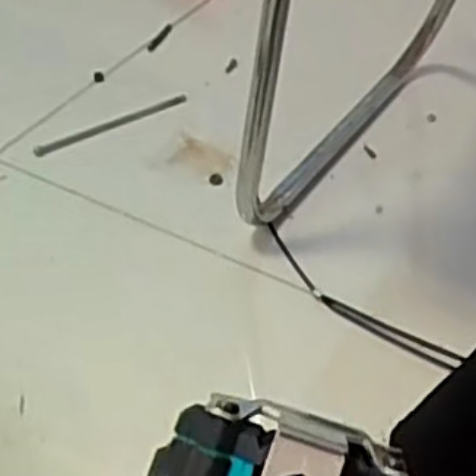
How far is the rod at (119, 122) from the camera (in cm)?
109.8
